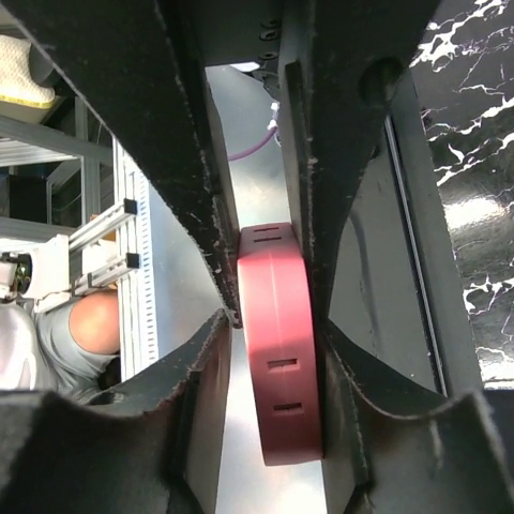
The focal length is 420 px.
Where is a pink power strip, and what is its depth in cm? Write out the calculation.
Pixel: (273, 281)
Edges: (247, 347), (312, 340)
Apparent span = √((312 - 247)² + (347 - 340)²) = 65 px
True span ≈ 1.6 cm
Depth = focal length · true span / apparent span = 420 · 1.6 / 65 = 10.3 cm
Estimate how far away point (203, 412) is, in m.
0.090
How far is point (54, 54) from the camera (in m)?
0.057
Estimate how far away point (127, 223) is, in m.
0.814
